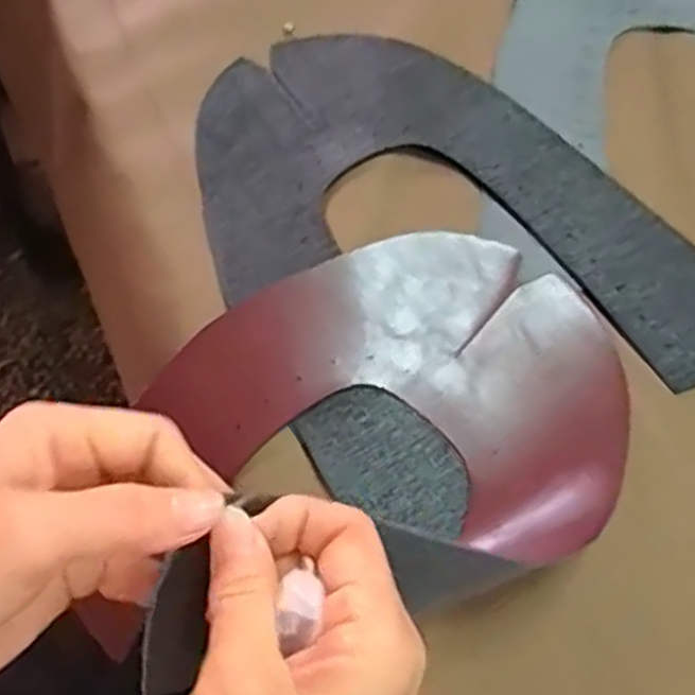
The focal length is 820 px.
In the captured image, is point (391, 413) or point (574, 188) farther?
point (574, 188)

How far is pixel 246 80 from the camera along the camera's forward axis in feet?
1.472

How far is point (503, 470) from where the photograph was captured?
1.175ft

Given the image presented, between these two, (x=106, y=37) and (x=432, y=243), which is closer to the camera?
(x=432, y=243)

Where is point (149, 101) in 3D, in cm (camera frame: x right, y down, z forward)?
(-11.0, -13.6, 43.9)

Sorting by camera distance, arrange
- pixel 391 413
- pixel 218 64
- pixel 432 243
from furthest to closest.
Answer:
pixel 218 64 → pixel 432 243 → pixel 391 413

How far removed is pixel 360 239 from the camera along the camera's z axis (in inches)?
15.84

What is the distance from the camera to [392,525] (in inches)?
10.99

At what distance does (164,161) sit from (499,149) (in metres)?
0.176

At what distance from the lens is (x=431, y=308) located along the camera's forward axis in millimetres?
388

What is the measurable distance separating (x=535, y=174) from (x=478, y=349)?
0.351 ft

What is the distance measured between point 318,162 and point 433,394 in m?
0.139

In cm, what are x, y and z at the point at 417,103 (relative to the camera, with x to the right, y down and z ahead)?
(3.7, -13.2, 43.9)

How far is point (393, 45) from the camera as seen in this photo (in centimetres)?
46.1

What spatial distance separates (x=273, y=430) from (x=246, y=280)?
0.256ft

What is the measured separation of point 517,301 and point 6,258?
3.121ft

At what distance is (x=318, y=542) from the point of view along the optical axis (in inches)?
9.69

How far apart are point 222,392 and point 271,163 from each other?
131 millimetres

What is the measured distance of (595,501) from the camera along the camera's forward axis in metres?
0.320

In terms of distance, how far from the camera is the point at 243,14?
0.468 metres

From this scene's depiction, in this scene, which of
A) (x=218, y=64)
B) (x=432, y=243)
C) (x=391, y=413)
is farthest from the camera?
(x=218, y=64)

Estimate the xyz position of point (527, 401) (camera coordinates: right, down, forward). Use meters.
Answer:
(0.080, 0.024, 0.373)
